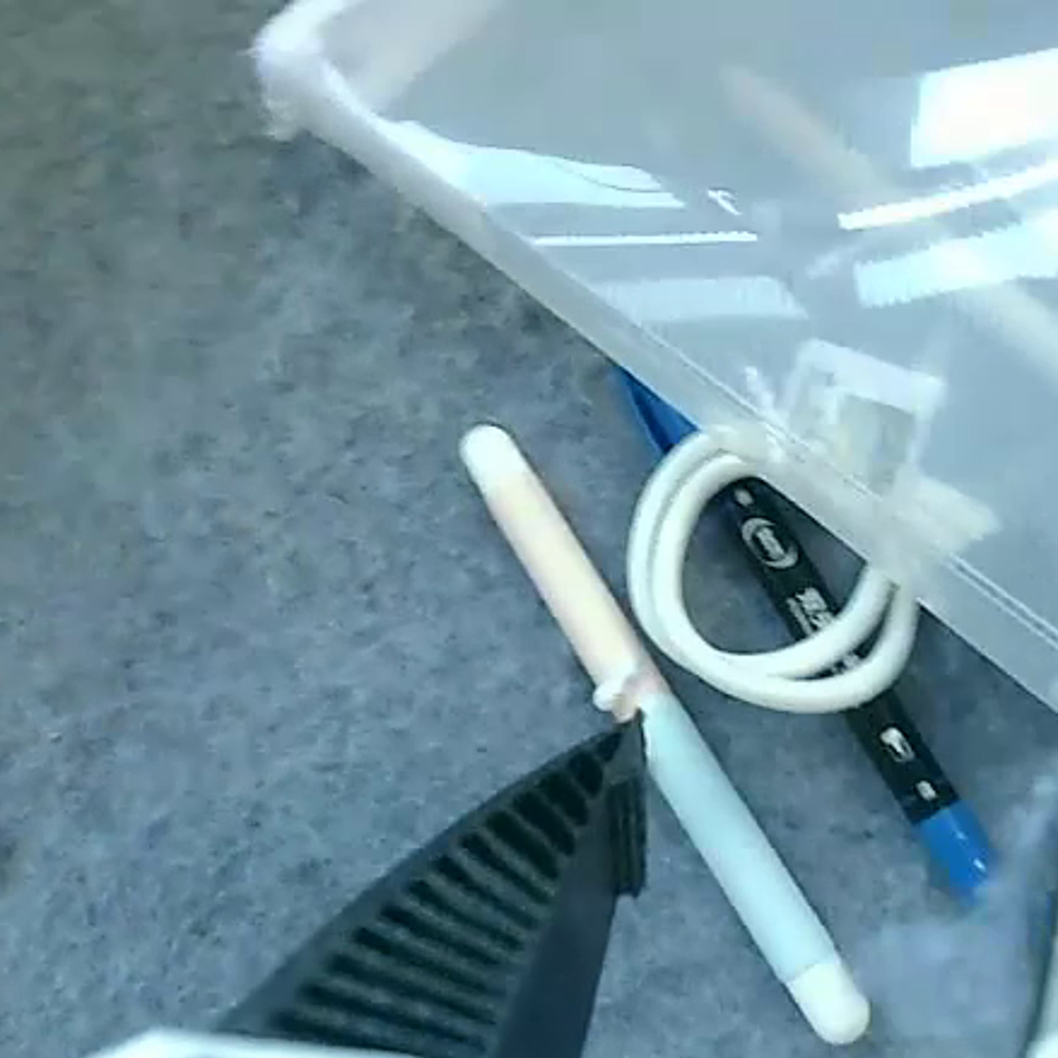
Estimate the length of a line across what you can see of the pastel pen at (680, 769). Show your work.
Physical size: about 13.9 cm
Edges: (467, 434), (852, 1040)
Size in pixels = sqrt((852 - 467)^2 + (1040 - 434)^2) = 718 px
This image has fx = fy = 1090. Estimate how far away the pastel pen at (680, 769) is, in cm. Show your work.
Depth = focal length * physical size / size in pixels = 1090 * 13.9 / 718 = 21.1 cm
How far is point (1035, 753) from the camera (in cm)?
19.8
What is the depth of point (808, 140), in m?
0.221
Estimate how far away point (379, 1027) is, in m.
0.082
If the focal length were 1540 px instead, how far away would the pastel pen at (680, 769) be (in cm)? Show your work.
Depth = focal length * physical size / size in pixels = 1540 * 13.9 / 718 = 29.8 cm
